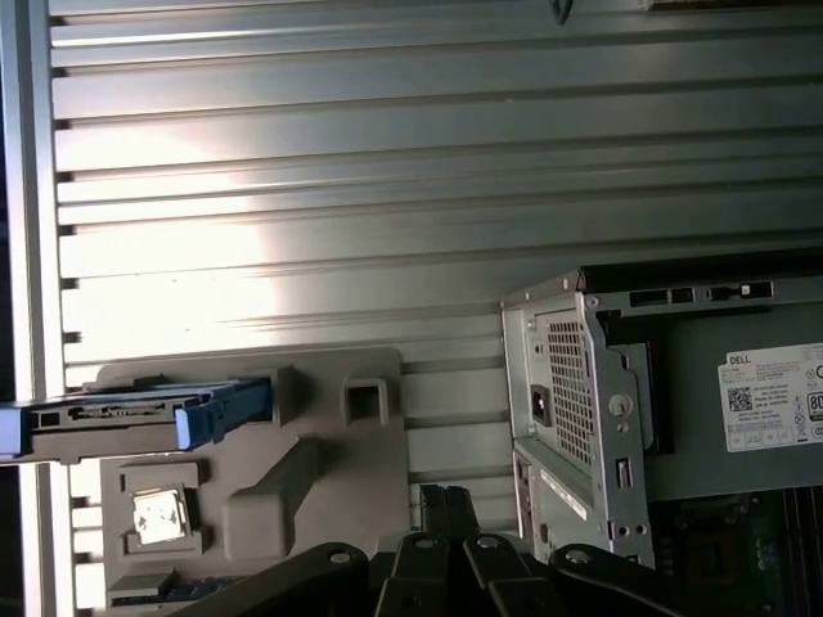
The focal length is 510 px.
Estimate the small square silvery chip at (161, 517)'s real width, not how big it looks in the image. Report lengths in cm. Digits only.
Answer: 3.6
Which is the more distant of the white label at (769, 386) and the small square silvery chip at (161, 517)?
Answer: small square silvery chip
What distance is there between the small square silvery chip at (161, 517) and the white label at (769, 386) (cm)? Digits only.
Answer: 36.8
